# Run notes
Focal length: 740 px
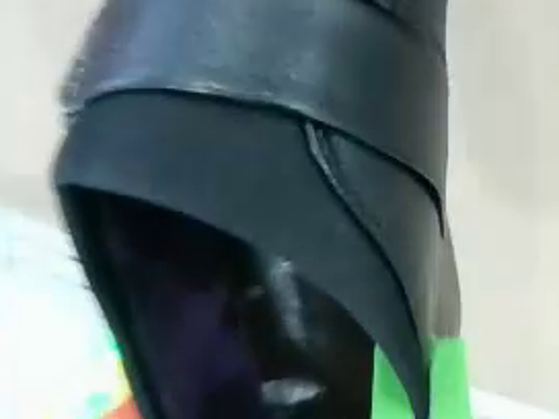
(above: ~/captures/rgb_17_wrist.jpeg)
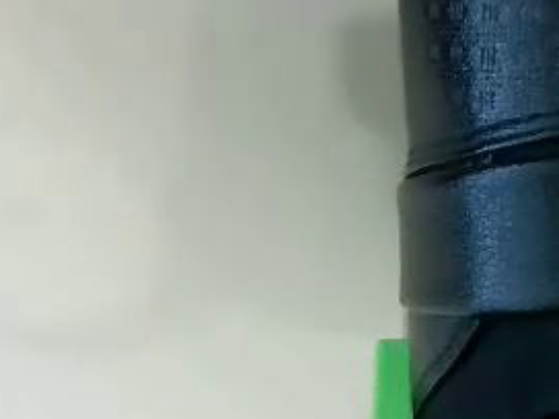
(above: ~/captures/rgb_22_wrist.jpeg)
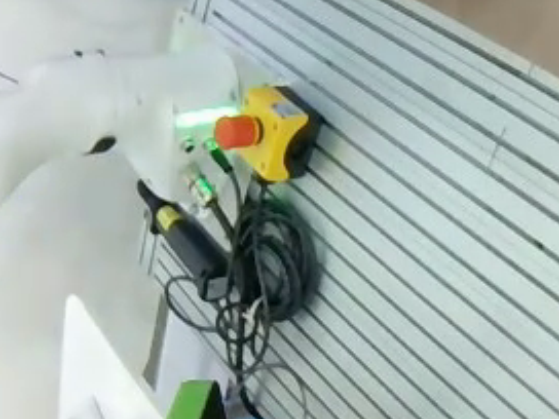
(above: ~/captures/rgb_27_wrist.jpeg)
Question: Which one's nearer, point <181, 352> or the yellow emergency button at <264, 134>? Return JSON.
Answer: {"estimate": "yellow emergency button at <264, 134>"}

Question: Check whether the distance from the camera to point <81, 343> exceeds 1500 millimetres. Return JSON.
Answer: {"estimate": false}

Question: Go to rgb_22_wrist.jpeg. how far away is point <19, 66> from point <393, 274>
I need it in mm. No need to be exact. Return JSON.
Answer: {"estimate_mm": 138}

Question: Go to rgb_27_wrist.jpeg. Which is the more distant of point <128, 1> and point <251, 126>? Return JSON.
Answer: {"estimate": "point <128, 1>"}

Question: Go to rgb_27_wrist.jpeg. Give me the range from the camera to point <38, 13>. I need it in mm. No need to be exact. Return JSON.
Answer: {"estimate_mm": 1863}

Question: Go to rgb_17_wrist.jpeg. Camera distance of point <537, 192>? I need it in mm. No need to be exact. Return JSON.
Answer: {"estimate_mm": 347}

